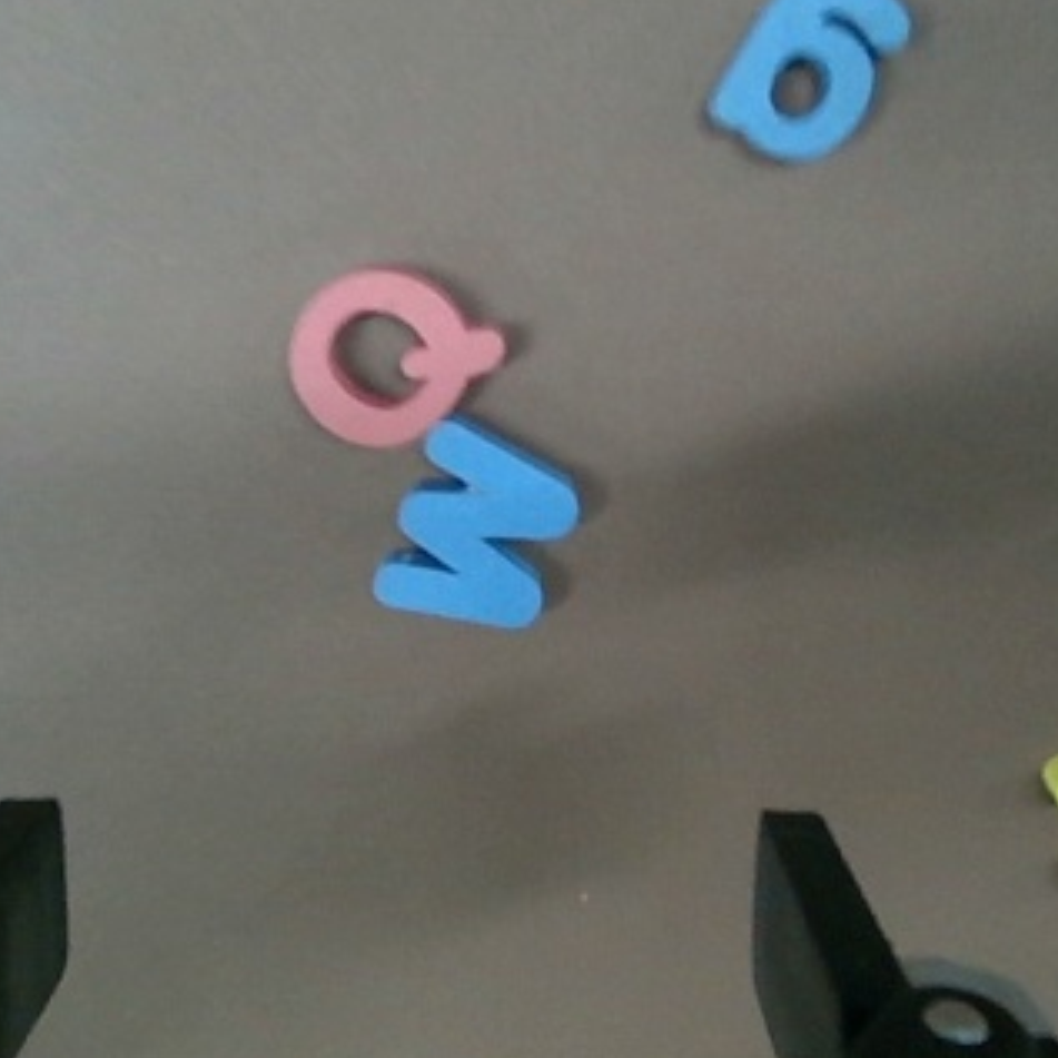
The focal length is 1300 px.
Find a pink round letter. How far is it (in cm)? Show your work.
Position in the image: (455, 348)
Endpoints: (317, 420), (446, 290)
Size in pixels = √((446 − 317)² + (420 − 290)²) = 183 px
Physical size ≈ 3.4 cm
Distance from the camera = focal length × physical size ÷ size in pixels = 1300 × 3.4 ÷ 183 = 24.2 cm
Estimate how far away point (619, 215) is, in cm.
23.4
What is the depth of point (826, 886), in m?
0.132
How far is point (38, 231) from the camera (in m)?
0.239
